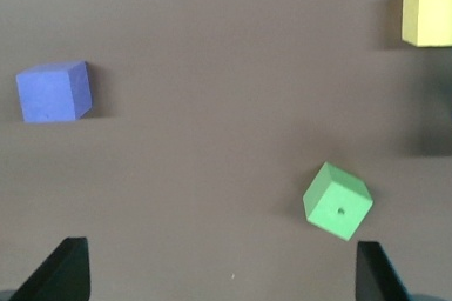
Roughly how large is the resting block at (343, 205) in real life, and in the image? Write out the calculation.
Actual size: about 7.9 cm
Opposite edges: (309, 187), (364, 216)
Apparent size = sqrt((364 - 309)^2 + (216 - 187)^2) = 62 px
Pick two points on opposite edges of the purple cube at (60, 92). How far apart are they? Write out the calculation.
Actual size: about 8.0 cm
Opposite edges: (20, 98), (90, 88)
Apparent size = sqrt((90 - 20)^2 + (98 - 88)^2) = 71 px
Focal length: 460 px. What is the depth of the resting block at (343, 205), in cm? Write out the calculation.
Distance = focal length * actual size / apparent size = 460 * 7.9 / 62 = 58.6 cm
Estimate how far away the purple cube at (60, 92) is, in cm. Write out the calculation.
Distance = focal length * actual size / apparent size = 460 * 8.0 / 71 = 51.8 cm
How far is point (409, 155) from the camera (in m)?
0.60
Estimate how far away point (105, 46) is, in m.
0.57
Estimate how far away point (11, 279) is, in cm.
65.4
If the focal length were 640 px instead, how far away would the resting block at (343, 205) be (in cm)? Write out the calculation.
Distance = focal length * actual size / apparent size = 640 * 7.9 / 62 = 81.5 cm
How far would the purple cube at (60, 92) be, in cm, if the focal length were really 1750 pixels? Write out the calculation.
Distance = focal length * actual size / apparent size = 1750 * 8.0 / 71 = 197.2 cm
